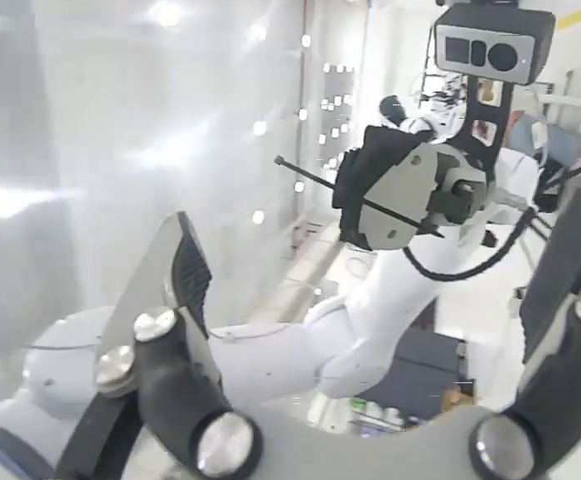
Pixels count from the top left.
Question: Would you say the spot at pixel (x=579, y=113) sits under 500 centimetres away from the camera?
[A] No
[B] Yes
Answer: [B] Yes

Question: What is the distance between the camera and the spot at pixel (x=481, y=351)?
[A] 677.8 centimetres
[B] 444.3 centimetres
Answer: [B] 444.3 centimetres

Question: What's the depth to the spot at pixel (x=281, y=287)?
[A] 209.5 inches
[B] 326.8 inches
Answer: [B] 326.8 inches

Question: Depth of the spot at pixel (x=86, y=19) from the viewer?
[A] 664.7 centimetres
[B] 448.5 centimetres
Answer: [B] 448.5 centimetres

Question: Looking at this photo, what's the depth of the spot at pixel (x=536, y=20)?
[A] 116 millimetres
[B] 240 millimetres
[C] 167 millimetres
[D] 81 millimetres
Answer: [C] 167 millimetres

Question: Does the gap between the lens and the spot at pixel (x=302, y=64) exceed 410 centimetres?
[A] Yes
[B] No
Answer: [A] Yes

